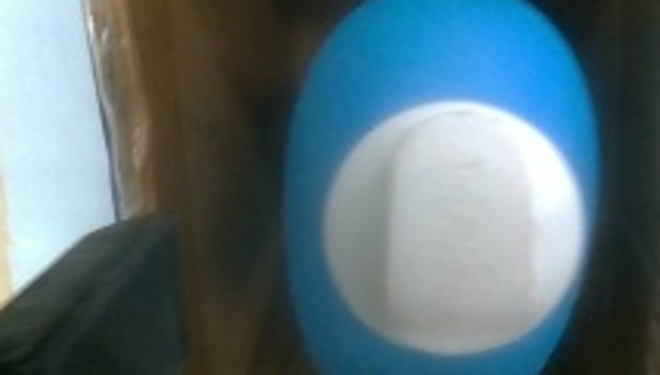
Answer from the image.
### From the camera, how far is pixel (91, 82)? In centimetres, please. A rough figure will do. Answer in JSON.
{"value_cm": 30}

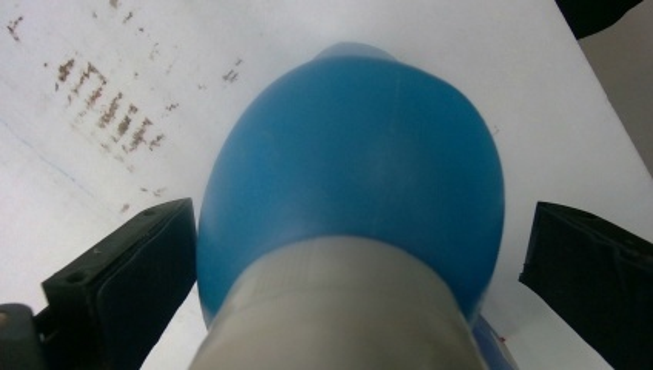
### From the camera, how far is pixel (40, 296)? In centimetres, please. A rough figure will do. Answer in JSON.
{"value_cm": 28}

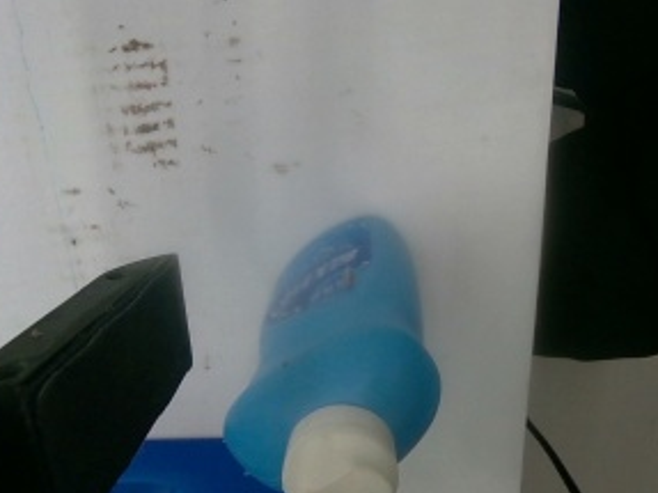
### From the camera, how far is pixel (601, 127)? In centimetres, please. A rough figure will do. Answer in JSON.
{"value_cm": 33}

